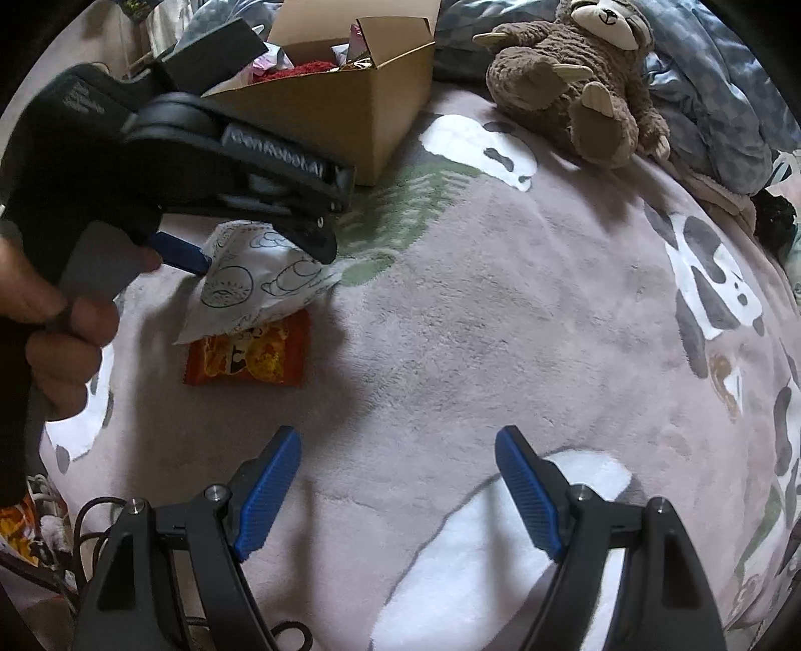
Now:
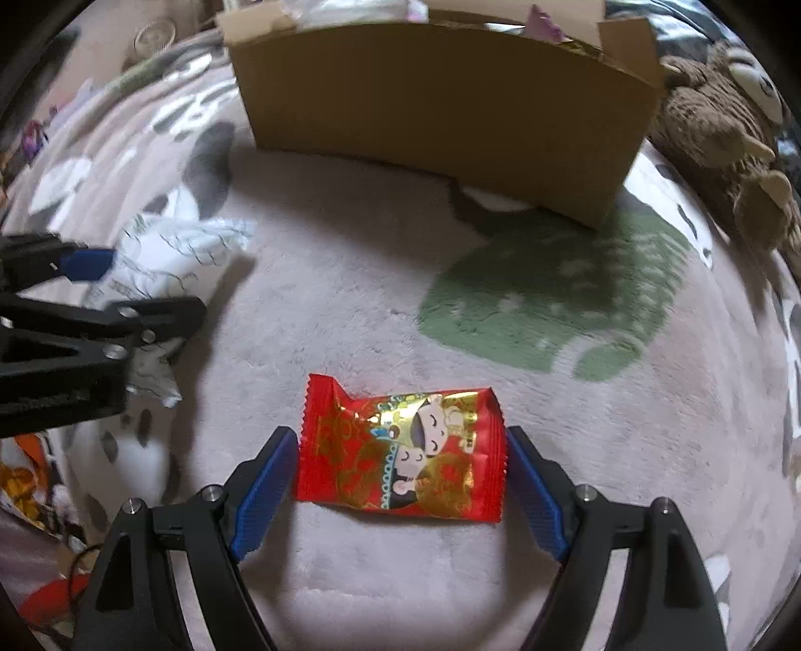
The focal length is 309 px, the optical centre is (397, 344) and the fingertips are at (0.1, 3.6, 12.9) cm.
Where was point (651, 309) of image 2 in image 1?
[411, 227]
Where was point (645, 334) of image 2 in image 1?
[402, 245]
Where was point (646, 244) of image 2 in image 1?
[419, 183]
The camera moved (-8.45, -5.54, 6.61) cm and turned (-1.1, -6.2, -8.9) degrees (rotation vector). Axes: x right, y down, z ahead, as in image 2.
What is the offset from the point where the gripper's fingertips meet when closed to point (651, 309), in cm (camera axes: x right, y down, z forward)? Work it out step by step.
Match in image 1: (411, 227)
Lens distortion: too large to triangulate
Depth: about 11.3 cm
Right of the camera: about 12.5 cm
Down from the camera: about -1.7 cm
Offset = (right, down, depth) - fingertips = (12.5, -1.7, 11.3) - (0.1, 3.6, 12.9) = (12.4, -5.3, -1.6) cm
Between the fingers? no
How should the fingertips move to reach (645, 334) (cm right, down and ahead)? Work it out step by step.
Match in image 1: (402, 245)
Lens distortion: too large to triangulate
Depth: about 11.1 cm
Right of the camera: about 11.8 cm
Down from the camera: about -0.5 cm
Offset = (right, down, depth) - fingertips = (11.8, -0.5, 11.1) - (0.1, 3.6, 12.9) = (11.7, -4.1, -1.8) cm
Between the fingers? no
